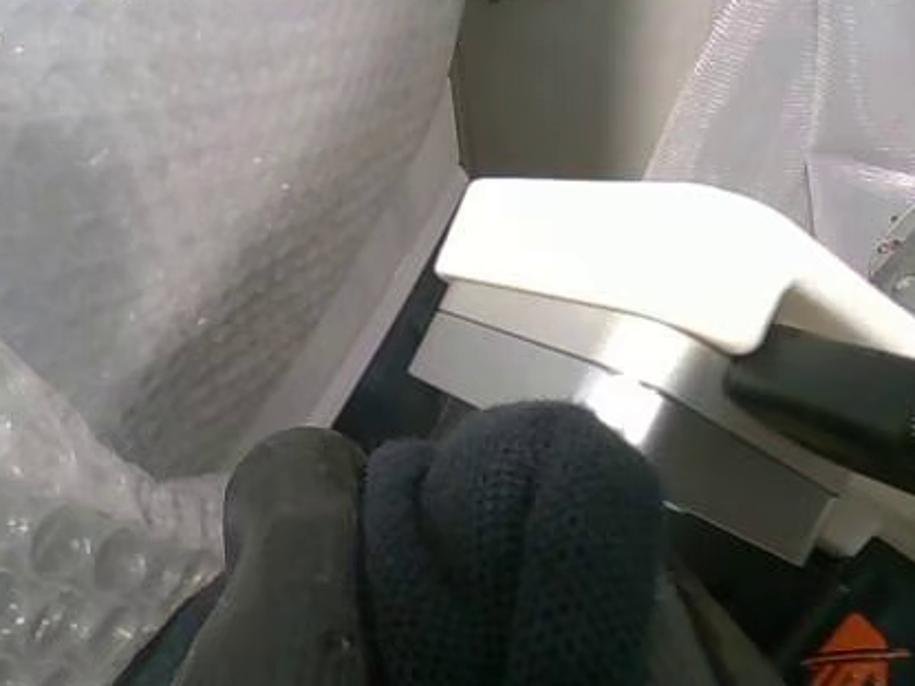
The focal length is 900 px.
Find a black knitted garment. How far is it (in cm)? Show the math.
Pixel: (510, 565)
Edge pixels: (380, 659), (642, 666)
Apparent size = sqrt((642 - 380)^2 + (666 - 659)^2) = 262 px
Physical size ≈ 1.8 cm
Distance = focal length * physical size / apparent size = 900 * 1.8 / 262 = 6.2 cm
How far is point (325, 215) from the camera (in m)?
0.230
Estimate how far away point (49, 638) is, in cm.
12.2
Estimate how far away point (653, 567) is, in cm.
6.3
